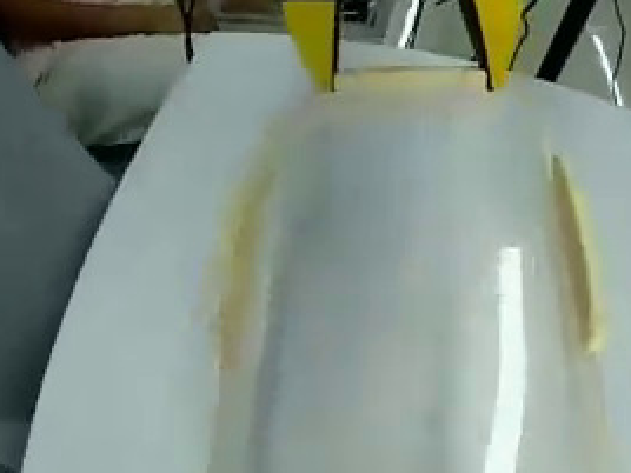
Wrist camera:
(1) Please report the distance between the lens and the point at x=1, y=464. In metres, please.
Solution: Around 0.261 m.
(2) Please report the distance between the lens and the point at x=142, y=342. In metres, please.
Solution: Around 0.296 m.
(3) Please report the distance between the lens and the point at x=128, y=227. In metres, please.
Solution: Around 0.349 m.
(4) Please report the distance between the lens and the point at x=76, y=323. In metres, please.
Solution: Around 0.303 m.
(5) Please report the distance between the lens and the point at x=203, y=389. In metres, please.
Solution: Around 0.279 m.
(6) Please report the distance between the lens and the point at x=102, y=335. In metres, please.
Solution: Around 0.298 m.
